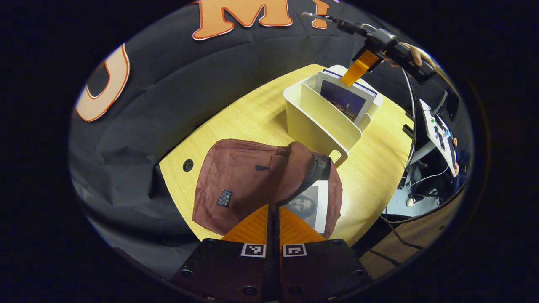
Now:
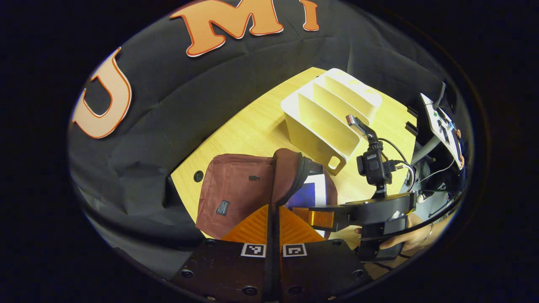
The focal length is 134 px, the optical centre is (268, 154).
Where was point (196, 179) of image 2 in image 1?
[185, 169]
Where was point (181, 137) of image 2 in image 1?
[173, 123]
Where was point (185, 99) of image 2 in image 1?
[182, 83]
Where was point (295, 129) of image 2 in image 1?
[295, 120]
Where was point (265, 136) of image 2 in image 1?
[262, 126]
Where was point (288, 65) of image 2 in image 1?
[290, 58]
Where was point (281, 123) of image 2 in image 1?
[279, 114]
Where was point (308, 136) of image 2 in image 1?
[309, 128]
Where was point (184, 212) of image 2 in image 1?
[171, 204]
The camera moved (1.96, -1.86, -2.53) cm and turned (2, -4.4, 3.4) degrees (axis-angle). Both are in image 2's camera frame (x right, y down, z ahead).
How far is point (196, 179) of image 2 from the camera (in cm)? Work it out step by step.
Match in image 1: (185, 169)
Lens distortion: too large to triangulate
Estimated depth ~ 50.1 cm
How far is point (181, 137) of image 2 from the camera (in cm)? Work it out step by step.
Match in image 1: (173, 123)
Lens distortion: too large to triangulate
Estimated depth ~ 44.3 cm
